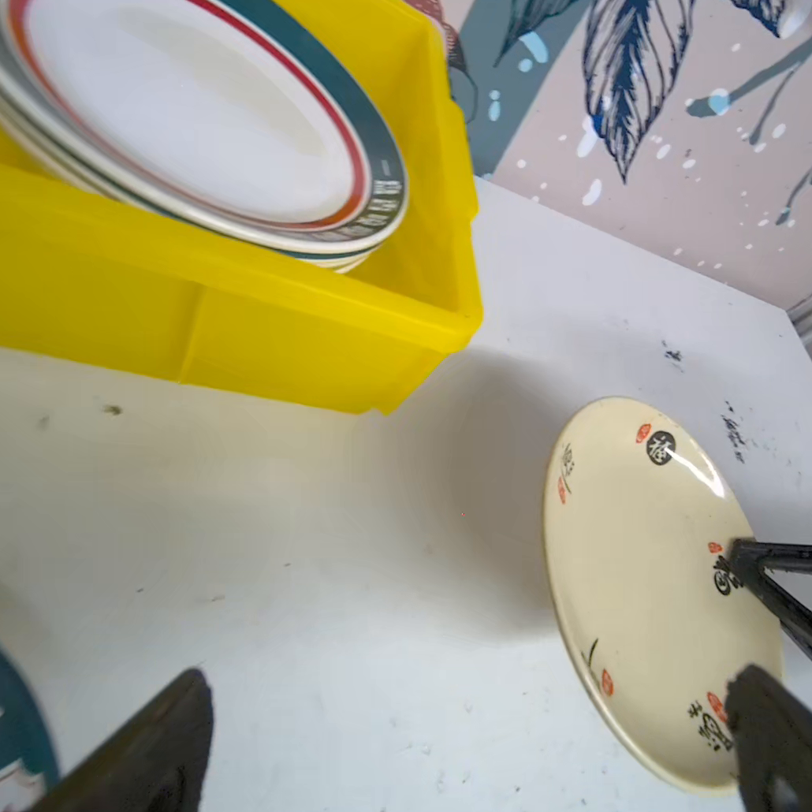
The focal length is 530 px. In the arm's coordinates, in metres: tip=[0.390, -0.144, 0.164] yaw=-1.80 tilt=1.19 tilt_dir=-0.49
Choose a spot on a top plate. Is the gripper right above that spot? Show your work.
Top plate: pixel (137, 50)
Spot straight below the gripper: (246, 764)
Error right in the image ≈ -0.129 m
Error up in the image ≈ 0.265 m
Image right, in the arm's axes = (cos(yaw), sin(yaw)) = (cos(-1.80), sin(-1.80)) = (-0.227, -0.974)
Image up, in the arm's axes = (-sin(yaw), cos(yaw)) = (0.974, -0.227)
Move = error right * image right + error up * image up = -0.129 * (-0.227, -0.974) + 0.265 * (0.974, -0.227) = (0.287, 0.065) m
New position = tip + move = (0.390, -0.144) + (0.287, 0.065) = (0.677, -0.079) m
Distance to move = sqrt(0.287^2 + 0.065^2) = 0.294 m
Lined up (within 0.02 m)? 0.294 >= 0.02, so no
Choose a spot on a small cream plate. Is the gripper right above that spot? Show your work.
Small cream plate: pixel (663, 625)
Spot straight below the gripper: (246, 764)
Error right in the image ≈ 0.149 m
Error up in the image ≈ 0.046 m
Image right, in the arm's axes = (cos(yaw), sin(yaw)) = (cos(-1.80), sin(-1.80)) = (-0.227, -0.974)
Image up, in the arm's axes = (-sin(yaw), cos(yaw)) = (0.974, -0.227)
Move = error right * image right + error up * image up = 0.149 * (-0.227, -0.974) + 0.046 * (0.974, -0.227) = (0.011, -0.156) m
New position = tip + move = (0.390, -0.144) + (0.011, -0.156) = (0.401, -0.300) m
Distance to move = sqrt(0.011^2 + (-0.156)^2) = 0.156 m
Lined up (within 0.02 m)? 0.156 >= 0.02, so no
